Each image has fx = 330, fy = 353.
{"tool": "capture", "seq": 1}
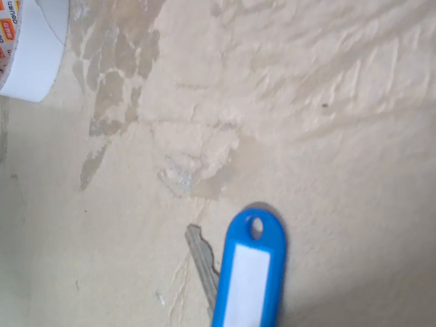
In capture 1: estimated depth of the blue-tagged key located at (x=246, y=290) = 10 centimeters
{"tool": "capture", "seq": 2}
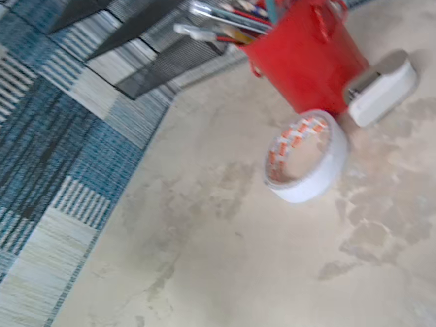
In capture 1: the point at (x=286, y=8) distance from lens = 10 centimeters
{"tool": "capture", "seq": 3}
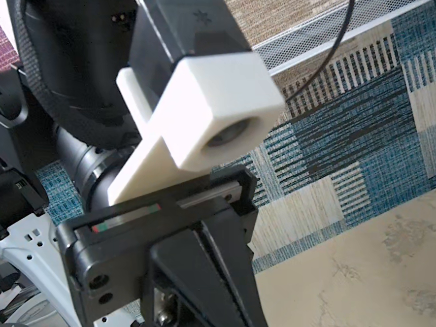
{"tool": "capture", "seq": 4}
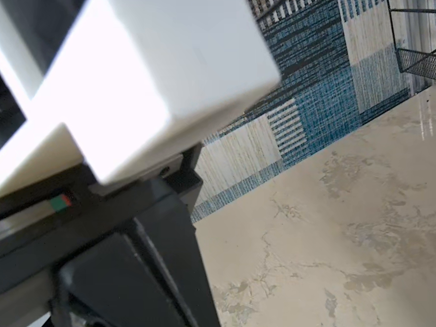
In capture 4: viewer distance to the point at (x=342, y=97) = 74 centimeters
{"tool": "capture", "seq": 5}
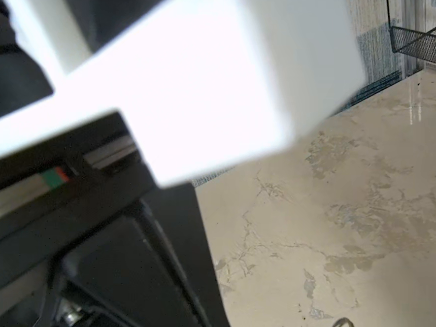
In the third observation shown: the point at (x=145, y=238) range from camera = 14 centimeters
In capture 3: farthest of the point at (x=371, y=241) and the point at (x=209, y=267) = The point at (x=371, y=241)
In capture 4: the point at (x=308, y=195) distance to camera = 59 centimeters
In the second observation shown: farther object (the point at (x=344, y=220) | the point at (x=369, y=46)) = The point at (x=369, y=46)
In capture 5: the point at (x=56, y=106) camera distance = 6 centimeters
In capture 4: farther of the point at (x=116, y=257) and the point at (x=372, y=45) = The point at (x=372, y=45)
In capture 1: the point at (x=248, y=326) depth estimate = 9 centimeters
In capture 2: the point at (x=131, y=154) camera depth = 84 centimeters
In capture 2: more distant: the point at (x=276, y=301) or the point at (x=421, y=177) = The point at (x=276, y=301)
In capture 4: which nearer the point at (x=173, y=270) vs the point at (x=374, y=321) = The point at (x=173, y=270)
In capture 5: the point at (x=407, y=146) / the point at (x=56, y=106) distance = 57 centimeters
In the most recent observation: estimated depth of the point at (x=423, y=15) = 66 centimeters
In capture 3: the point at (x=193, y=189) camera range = 17 centimeters
